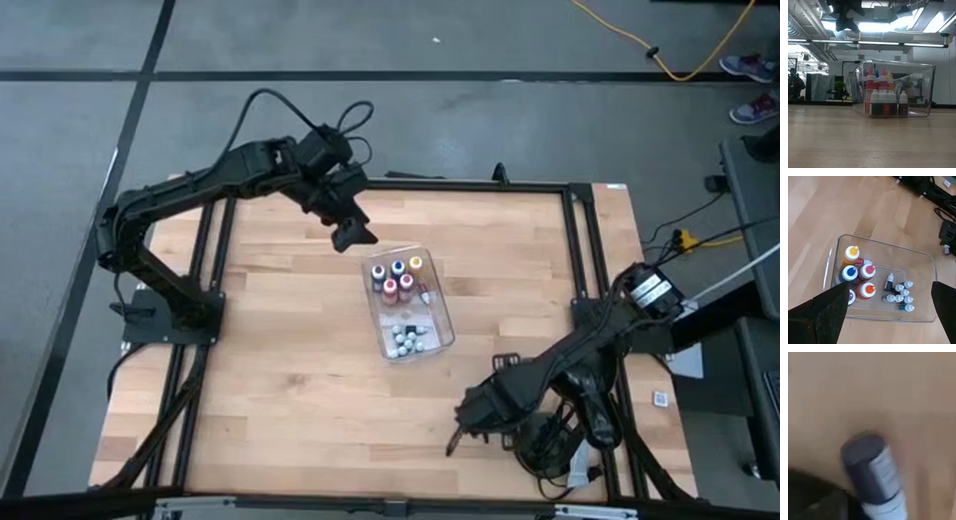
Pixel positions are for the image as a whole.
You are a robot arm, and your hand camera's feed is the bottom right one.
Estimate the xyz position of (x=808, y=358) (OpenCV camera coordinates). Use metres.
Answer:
(-0.021, -0.026, 0.101)

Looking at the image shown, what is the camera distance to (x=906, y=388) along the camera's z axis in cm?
10.3

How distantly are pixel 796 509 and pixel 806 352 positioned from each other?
5.6 cm

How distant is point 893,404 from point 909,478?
34 mm

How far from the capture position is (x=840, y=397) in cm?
10.7

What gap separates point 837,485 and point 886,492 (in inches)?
1.00

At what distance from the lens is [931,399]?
0.104 m

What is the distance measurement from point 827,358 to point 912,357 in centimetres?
2.8

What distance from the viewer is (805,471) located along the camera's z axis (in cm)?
12.5

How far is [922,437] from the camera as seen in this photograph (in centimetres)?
11.2

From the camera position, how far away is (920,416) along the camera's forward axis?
10.8 cm

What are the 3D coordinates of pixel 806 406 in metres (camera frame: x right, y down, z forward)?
(-0.023, -0.011, 0.110)

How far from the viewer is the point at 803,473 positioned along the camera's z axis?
0.413ft

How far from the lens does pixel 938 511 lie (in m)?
0.130

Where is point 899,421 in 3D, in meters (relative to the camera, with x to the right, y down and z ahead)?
(0.010, -0.005, 0.110)

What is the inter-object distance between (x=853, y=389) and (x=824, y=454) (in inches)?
1.20

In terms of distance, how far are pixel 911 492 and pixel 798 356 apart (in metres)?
0.070

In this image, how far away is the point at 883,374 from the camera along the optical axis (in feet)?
0.333
